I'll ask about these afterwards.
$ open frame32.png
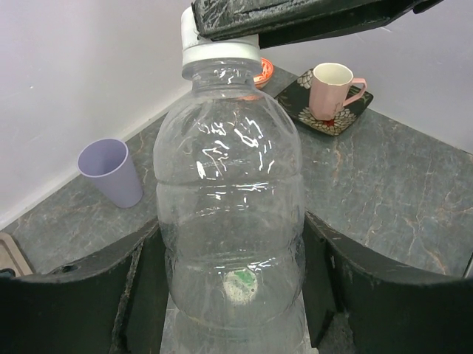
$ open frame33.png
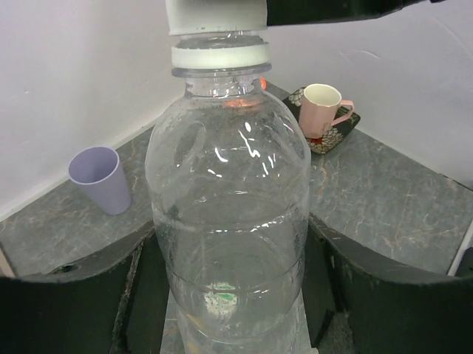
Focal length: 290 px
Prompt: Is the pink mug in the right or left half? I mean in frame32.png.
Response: Right.

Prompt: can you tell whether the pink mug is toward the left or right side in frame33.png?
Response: Right.

